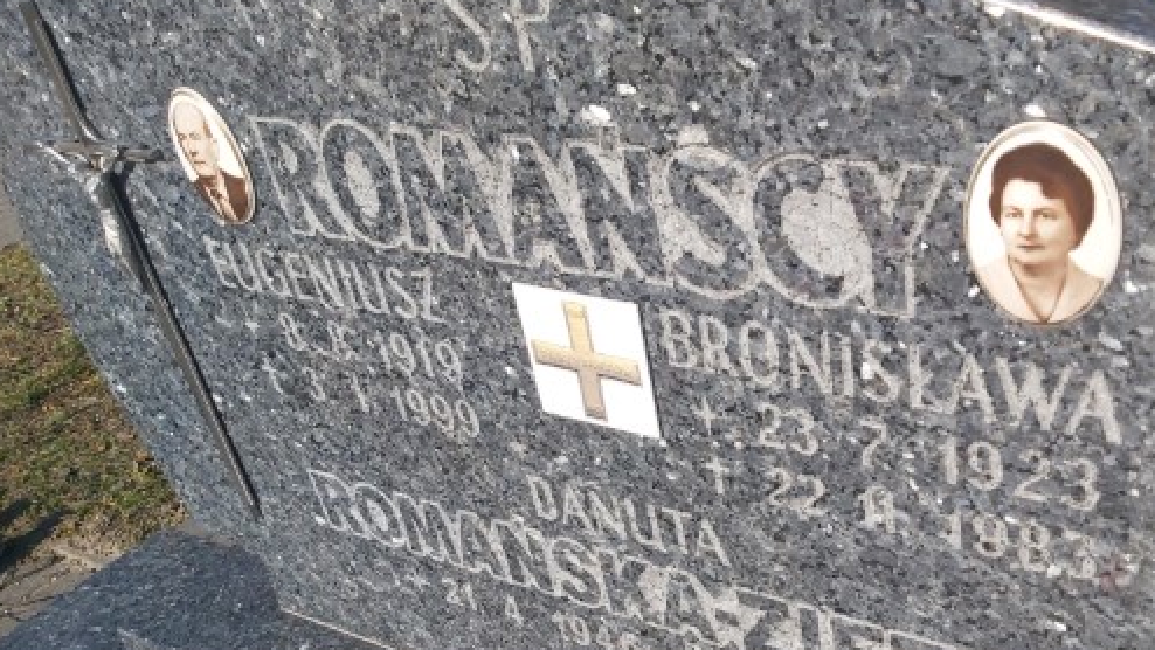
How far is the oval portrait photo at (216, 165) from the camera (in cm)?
117.8
